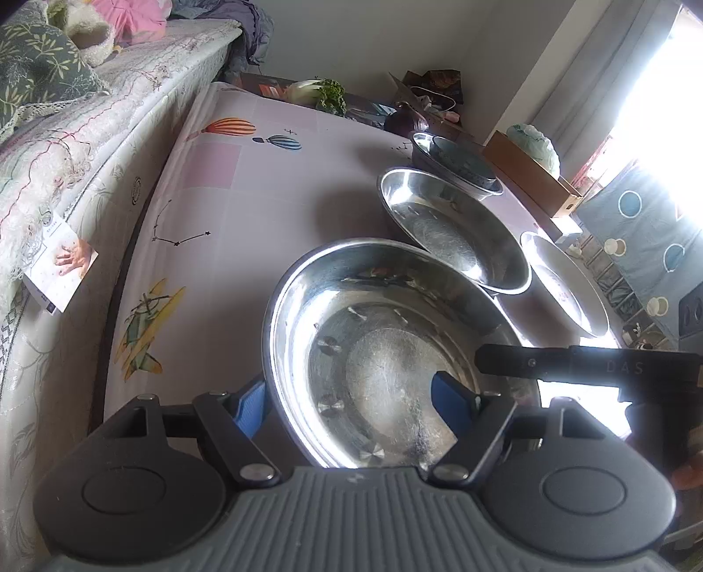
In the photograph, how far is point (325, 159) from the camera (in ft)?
1.266

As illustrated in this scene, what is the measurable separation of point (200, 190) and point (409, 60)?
76.88 inches

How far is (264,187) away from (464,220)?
250 millimetres

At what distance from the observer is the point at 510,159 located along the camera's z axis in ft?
3.473

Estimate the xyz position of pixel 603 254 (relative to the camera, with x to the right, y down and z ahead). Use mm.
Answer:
(1990, -367, 2064)

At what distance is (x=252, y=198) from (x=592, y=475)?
0.303 metres

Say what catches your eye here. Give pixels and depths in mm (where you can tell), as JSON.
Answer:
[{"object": "cardboard box", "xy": [532, 175], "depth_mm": 1008}, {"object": "wide steel plate", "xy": [387, 352]}]

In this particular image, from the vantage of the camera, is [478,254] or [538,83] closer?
[478,254]

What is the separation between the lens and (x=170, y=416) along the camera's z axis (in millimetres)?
81

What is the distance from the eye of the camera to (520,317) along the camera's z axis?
332 millimetres

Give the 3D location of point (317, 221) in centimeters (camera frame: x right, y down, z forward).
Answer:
(-3.5, -7.3, 29.4)

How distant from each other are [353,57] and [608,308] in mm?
2431

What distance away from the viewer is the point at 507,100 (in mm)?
1345

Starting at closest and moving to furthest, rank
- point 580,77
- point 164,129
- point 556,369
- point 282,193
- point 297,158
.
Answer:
point 556,369, point 282,193, point 297,158, point 164,129, point 580,77

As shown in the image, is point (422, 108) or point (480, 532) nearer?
point (480, 532)

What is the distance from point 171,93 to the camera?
1.494 ft

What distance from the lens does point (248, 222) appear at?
0.845 feet

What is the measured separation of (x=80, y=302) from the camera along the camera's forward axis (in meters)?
0.245
